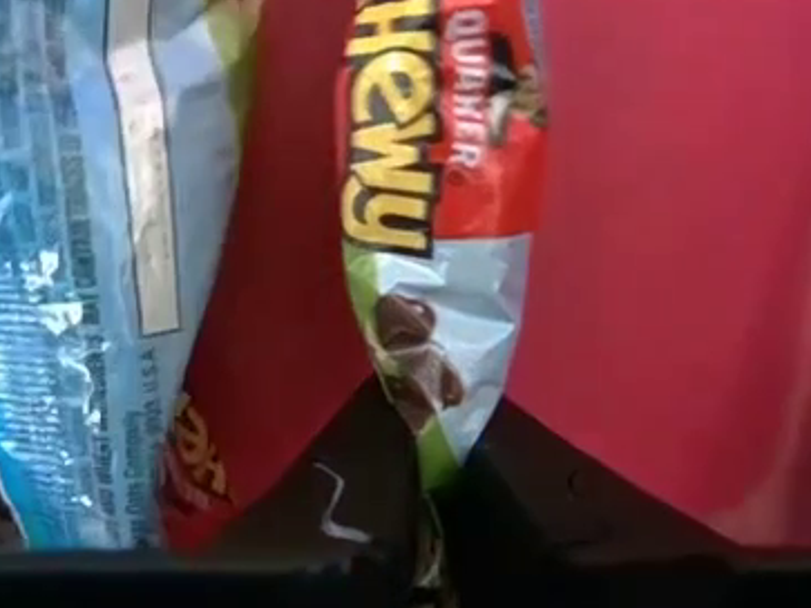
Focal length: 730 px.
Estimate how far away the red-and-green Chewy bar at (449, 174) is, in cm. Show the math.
Physical size: about 2.1 cm
Endpoints: (340, 174), (541, 174)
Size in pixels = 541 - 340 = 201 px
Distance from the camera = focal length * physical size / size in pixels = 730 * 2.1 / 201 = 7.6 cm
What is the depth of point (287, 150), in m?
0.11
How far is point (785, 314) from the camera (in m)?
0.12
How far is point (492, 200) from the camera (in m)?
0.07
